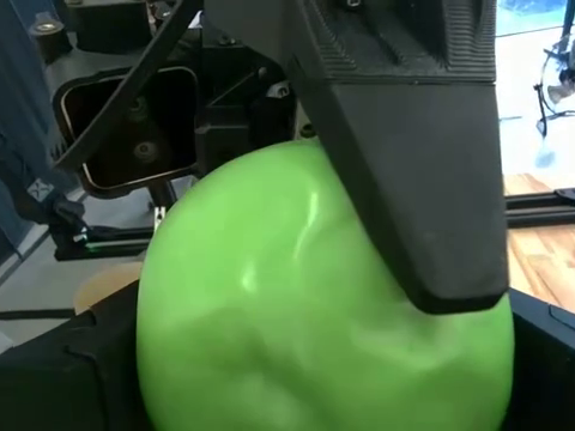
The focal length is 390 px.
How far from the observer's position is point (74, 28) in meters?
0.113

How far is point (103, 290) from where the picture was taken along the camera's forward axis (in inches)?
11.59

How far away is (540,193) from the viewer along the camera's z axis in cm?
69.6

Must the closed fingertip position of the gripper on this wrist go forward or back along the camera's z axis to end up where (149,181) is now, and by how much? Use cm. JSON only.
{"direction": "forward", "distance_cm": 3.7}

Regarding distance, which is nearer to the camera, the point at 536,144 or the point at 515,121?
the point at 536,144

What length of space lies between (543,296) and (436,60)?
0.586 m

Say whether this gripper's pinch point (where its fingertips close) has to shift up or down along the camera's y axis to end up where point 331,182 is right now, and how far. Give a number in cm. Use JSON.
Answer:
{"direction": "up", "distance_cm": 2.4}

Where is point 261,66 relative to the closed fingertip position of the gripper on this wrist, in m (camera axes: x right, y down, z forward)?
(-0.016, -0.064, 0.011)

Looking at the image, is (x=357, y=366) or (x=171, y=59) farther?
(x=171, y=59)

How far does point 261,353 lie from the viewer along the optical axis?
6.3 cm

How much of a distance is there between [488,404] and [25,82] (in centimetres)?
338.9

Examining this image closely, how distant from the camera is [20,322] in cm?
197.5

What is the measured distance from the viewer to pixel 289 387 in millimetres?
62

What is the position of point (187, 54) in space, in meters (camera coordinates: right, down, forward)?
(-0.032, -0.052, 0.124)

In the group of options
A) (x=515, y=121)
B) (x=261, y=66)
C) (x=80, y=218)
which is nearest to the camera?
(x=261, y=66)

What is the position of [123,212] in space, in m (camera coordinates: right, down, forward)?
(-1.173, -0.021, 2.766)

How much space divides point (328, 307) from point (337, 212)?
15 mm

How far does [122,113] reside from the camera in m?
0.122

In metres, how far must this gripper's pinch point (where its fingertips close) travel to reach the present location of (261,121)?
0.054

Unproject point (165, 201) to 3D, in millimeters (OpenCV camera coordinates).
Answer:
(-217, -25, 692)

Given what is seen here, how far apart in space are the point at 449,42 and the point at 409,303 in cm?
4.2

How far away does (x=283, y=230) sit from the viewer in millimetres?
66

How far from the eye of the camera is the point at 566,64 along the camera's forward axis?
2.730 metres

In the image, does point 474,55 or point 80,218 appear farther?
point 80,218

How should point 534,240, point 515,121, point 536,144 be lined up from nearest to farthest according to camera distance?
point 534,240 < point 536,144 < point 515,121

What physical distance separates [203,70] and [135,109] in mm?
27

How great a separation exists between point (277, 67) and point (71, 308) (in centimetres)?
224.9
